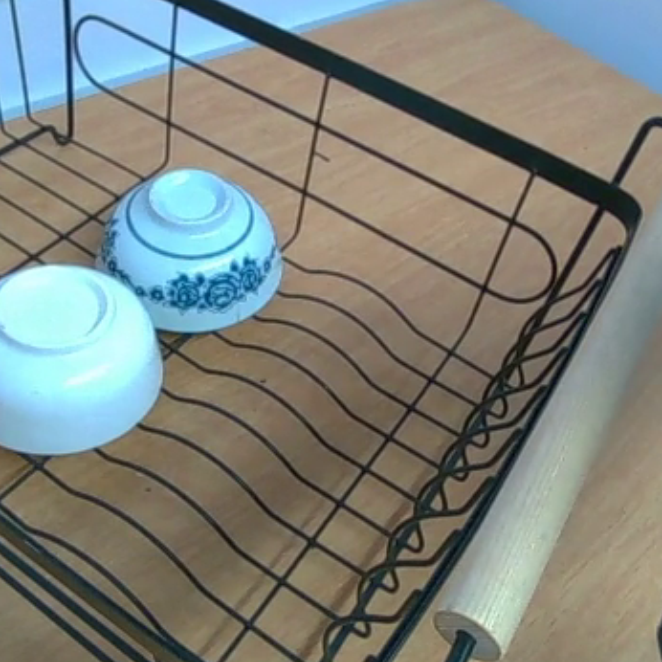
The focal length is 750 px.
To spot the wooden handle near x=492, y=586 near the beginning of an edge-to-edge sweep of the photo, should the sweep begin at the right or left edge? right
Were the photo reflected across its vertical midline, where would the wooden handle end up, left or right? left
